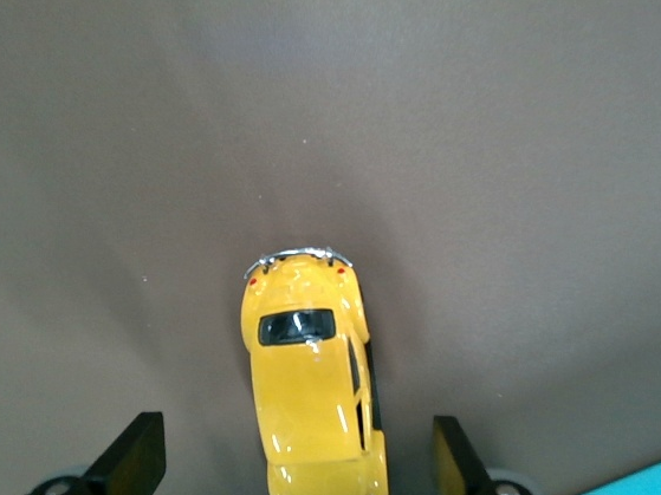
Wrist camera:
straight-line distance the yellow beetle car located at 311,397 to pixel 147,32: 15 cm
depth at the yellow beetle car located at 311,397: 16 cm
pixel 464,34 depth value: 16 cm
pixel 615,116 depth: 16 cm
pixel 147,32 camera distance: 17 cm
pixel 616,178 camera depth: 17 cm
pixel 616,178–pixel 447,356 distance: 9 cm
